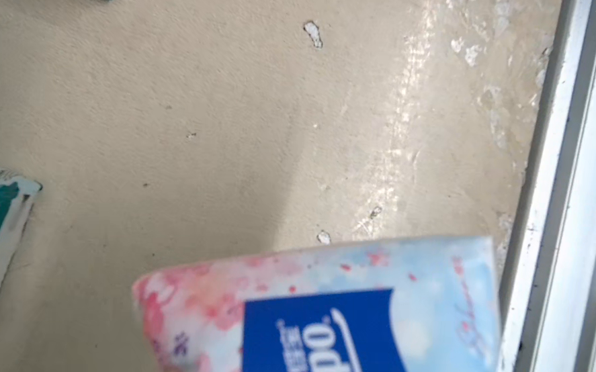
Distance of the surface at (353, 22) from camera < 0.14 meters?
No.
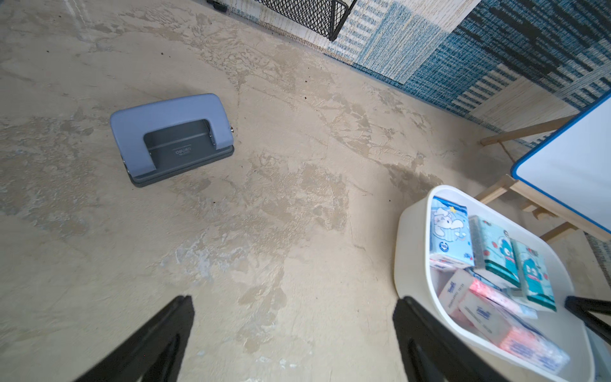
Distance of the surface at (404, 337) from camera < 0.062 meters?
No.
